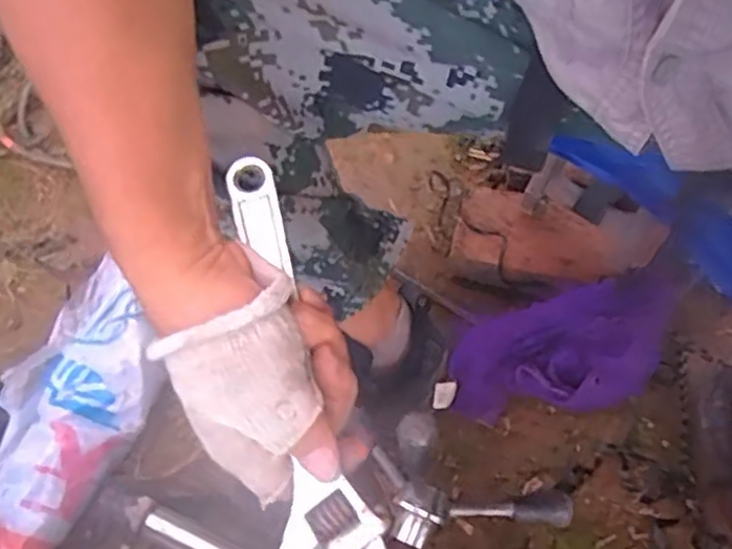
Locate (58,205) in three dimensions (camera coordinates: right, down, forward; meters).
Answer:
(-0.394, -0.088, 0.946)

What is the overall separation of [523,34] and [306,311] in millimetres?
230

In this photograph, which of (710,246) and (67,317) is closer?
(710,246)

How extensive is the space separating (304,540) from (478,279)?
490 millimetres

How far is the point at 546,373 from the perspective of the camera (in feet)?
2.29

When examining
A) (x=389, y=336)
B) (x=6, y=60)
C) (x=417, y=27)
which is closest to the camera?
(x=417, y=27)

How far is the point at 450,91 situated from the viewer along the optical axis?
48.0cm

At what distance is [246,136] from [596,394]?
1.320 ft

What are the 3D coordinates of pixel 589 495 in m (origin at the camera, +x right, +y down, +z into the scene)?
(0.211, 0.209, 0.671)

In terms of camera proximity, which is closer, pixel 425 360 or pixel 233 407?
pixel 233 407

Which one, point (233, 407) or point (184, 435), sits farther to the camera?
point (184, 435)

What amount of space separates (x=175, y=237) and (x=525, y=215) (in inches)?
21.73

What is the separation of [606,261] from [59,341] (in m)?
0.58

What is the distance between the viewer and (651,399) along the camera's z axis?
728 millimetres

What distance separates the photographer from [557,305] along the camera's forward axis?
71.2 cm

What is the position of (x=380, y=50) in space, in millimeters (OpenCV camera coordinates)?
(10, -142, 457)

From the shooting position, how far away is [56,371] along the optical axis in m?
0.75

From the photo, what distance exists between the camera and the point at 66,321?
2.606 ft

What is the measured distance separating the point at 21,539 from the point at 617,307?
1.916 feet

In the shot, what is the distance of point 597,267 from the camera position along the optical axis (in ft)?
2.47

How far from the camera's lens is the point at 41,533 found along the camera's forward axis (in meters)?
0.66

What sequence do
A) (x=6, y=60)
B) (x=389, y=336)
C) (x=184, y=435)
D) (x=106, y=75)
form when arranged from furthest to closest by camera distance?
(x=6, y=60)
(x=184, y=435)
(x=389, y=336)
(x=106, y=75)

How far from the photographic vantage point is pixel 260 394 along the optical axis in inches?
12.96
